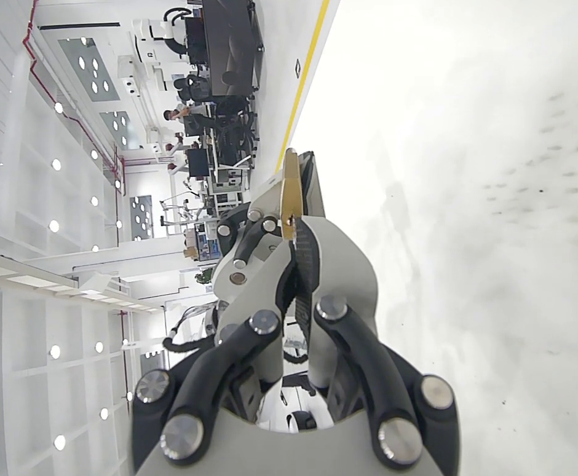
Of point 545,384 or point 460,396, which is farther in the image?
point 460,396

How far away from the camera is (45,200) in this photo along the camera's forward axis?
398.3cm

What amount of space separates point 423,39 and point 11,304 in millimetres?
4622

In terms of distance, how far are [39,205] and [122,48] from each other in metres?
2.781

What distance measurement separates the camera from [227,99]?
4.486m

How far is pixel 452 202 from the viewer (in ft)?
0.830

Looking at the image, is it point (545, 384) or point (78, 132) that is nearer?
point (545, 384)

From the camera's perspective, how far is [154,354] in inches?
231.99

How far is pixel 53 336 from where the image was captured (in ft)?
12.648

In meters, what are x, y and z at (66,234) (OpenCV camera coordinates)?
(-3.594, -0.065, 4.488)

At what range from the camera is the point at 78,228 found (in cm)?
486.0

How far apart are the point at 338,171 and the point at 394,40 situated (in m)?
0.193

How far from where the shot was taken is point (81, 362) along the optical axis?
431.6 cm

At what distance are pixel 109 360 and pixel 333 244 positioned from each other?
642.4 centimetres

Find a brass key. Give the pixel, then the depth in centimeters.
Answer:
[291,193], 15.5 centimeters

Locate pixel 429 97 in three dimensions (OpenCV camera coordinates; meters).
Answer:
(0.125, -0.124, 0.258)

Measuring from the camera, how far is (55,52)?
13.918 ft

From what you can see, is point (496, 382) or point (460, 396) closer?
point (496, 382)
